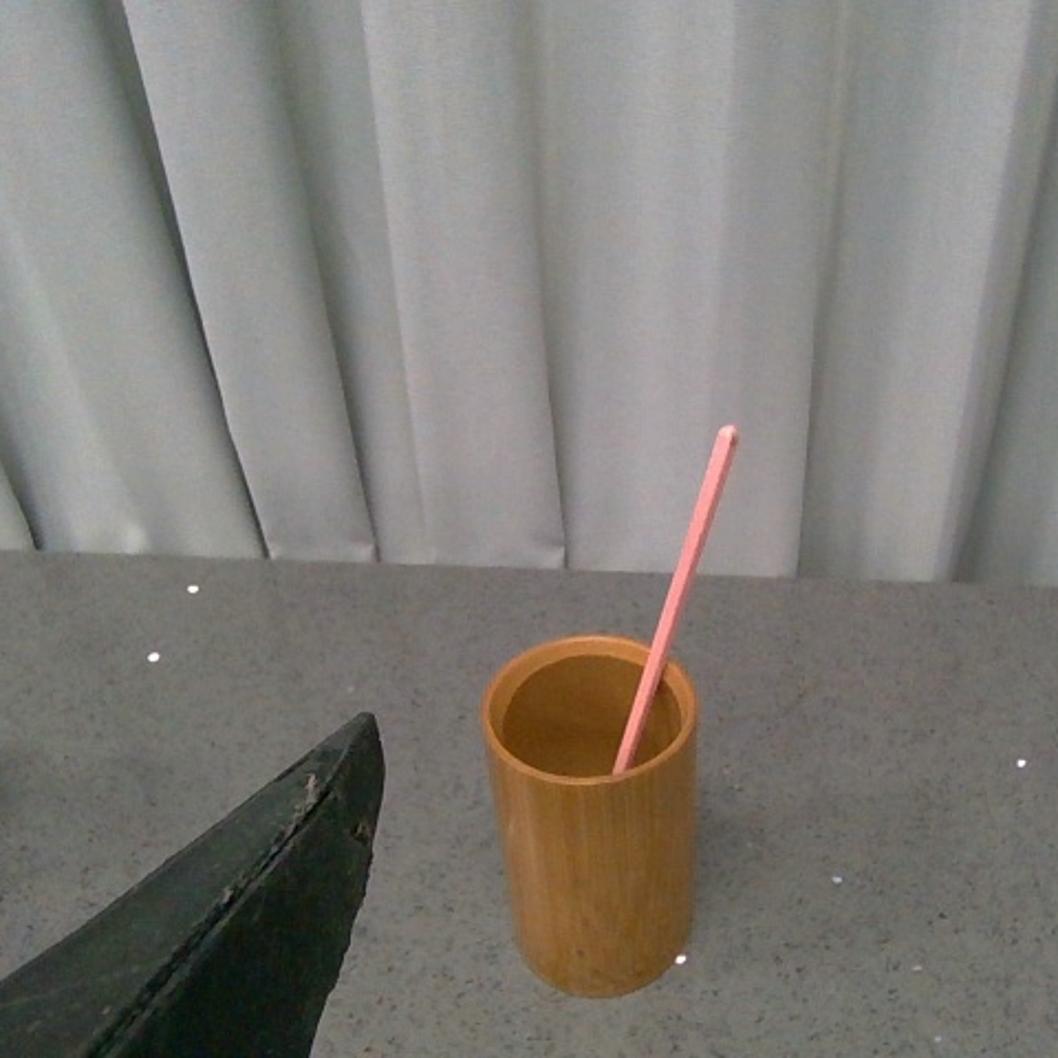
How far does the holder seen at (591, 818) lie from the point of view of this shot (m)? about 0.307 metres
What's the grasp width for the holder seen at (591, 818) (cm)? about 7.4 centimetres
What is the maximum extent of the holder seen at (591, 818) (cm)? about 14.8 centimetres
